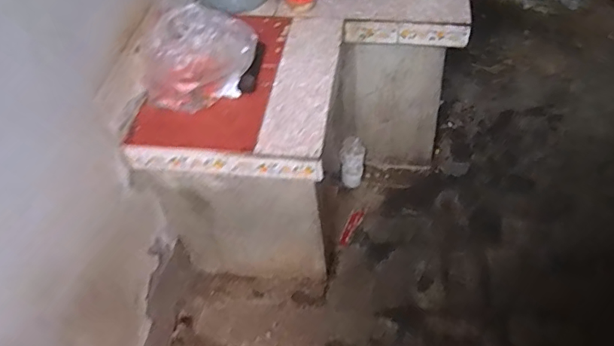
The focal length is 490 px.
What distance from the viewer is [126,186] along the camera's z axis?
3.486ft

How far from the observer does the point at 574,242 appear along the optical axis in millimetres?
1403

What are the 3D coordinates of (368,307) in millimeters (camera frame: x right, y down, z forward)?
(171, 373, 1361)

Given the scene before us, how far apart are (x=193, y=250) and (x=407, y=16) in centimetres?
85.4

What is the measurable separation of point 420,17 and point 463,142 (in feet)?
1.863

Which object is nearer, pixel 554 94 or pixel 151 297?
pixel 151 297

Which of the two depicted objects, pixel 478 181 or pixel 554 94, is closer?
pixel 478 181

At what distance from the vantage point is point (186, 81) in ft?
3.366

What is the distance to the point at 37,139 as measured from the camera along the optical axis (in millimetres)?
765

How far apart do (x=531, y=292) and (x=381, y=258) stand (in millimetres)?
430

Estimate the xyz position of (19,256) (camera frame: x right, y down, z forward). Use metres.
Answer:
(-0.423, 0.123, 0.768)

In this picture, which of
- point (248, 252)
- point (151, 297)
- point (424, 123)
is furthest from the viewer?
point (424, 123)

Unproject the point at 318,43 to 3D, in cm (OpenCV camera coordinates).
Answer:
(3.0, -31.8, 120.9)

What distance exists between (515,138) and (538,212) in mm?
316

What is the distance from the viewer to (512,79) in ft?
6.122

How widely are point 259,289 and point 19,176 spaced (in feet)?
2.659

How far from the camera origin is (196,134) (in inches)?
40.93

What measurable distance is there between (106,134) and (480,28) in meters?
1.618

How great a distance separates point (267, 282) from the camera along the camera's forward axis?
143.4cm

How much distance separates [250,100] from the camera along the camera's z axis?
3.582 ft

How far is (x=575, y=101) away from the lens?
1753 millimetres

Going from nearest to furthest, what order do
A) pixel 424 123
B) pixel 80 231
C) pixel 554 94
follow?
pixel 80 231
pixel 424 123
pixel 554 94

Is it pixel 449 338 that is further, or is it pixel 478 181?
pixel 478 181
